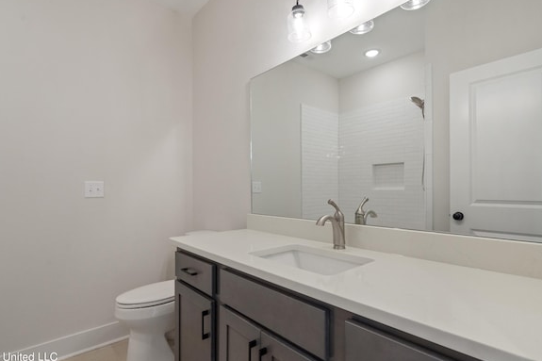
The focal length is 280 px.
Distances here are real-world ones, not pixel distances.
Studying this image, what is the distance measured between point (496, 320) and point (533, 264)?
40cm

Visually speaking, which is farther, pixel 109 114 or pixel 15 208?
pixel 109 114

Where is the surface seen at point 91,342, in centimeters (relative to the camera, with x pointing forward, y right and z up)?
(205, -125, -113)

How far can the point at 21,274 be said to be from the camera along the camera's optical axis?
6.02ft

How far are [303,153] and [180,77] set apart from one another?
62.4 inches

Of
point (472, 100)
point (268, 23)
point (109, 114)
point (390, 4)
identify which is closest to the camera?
point (472, 100)

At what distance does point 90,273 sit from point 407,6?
247cm

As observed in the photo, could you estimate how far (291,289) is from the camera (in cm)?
82

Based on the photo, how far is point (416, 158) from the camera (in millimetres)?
1110

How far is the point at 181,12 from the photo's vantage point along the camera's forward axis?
251 cm

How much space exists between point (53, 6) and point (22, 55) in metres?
0.41

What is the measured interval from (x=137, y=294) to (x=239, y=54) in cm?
173

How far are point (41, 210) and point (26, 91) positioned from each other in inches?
30.2

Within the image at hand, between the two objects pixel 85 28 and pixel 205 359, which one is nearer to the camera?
pixel 205 359

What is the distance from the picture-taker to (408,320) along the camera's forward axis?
22.2 inches

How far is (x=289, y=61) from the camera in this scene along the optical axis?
1.63m

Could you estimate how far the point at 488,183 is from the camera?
2.97 feet

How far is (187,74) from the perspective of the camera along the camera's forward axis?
2589mm

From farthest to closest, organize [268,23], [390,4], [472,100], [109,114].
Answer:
[109,114], [268,23], [390,4], [472,100]

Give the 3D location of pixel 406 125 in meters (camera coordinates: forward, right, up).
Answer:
(1.14, 0.55, 0.22)

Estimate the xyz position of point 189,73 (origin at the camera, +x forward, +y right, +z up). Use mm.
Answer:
(2612, -742, 990)

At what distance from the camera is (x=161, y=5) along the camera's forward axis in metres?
2.40

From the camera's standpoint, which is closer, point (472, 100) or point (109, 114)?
point (472, 100)
